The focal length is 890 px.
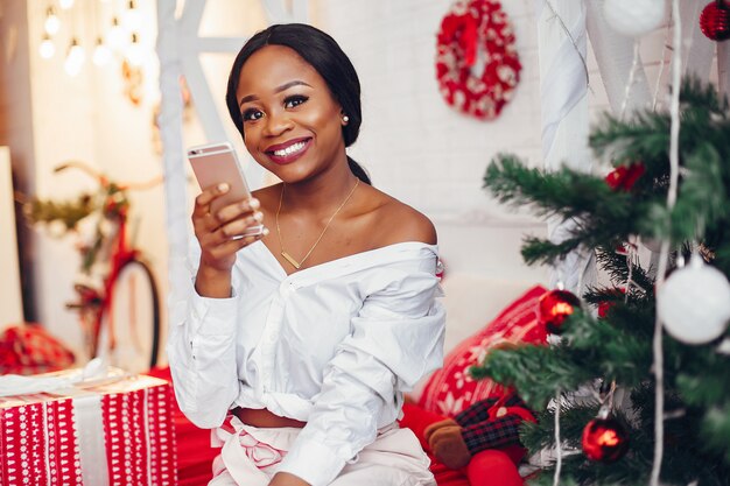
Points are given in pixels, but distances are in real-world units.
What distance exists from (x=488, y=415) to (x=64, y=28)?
194 inches

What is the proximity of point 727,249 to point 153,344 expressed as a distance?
4621mm

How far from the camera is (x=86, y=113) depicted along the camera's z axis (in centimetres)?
605

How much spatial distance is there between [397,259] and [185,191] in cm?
182

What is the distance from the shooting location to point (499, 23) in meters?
2.94

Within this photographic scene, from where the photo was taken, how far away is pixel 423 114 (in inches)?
133

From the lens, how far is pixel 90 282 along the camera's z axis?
19.4 ft

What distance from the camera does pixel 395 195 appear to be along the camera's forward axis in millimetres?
3578

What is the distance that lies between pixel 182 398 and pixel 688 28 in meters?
1.12

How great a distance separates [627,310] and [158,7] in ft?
7.97

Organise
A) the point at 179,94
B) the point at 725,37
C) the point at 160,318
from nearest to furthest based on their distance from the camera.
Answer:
1. the point at 725,37
2. the point at 179,94
3. the point at 160,318

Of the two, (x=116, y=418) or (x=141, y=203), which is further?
(x=141, y=203)

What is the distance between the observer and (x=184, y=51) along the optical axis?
3.13 meters

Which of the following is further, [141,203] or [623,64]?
[141,203]

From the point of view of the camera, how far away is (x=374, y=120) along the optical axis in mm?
3623

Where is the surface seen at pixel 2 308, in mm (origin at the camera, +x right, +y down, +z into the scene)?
(-2278, 411, 5586)

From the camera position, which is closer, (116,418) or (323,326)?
(323,326)

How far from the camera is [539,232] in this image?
110 inches

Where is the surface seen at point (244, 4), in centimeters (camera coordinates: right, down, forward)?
(-61, -120, 445)

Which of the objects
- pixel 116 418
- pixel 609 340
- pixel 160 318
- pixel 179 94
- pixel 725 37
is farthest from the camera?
pixel 160 318

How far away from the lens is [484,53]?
3.04 meters

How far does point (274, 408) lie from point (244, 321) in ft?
0.54

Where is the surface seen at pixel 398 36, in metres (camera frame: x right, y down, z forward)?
(0.13, -0.81, 3.48)
